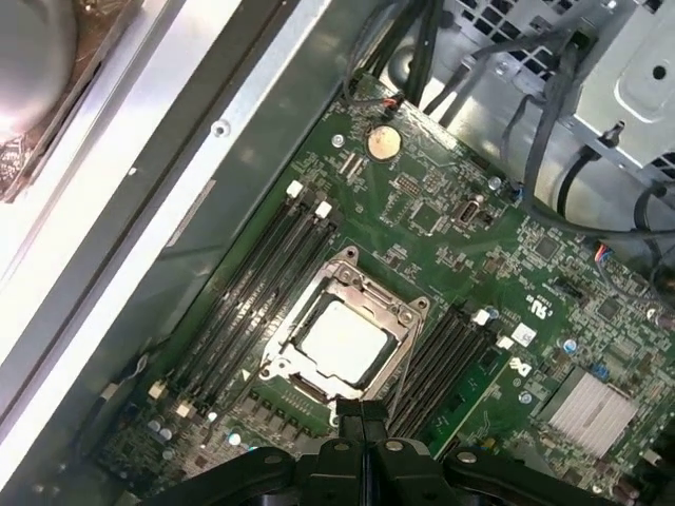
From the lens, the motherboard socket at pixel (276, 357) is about 26.5 centimetres away.
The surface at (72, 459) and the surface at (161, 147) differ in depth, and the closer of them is the surface at (161, 147).
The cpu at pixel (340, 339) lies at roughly 26.1 centimetres from the camera.
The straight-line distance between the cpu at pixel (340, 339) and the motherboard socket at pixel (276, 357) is 4.2 centimetres.
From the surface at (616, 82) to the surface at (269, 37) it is 15.5 centimetres.
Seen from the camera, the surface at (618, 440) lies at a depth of 27.8 centimetres.
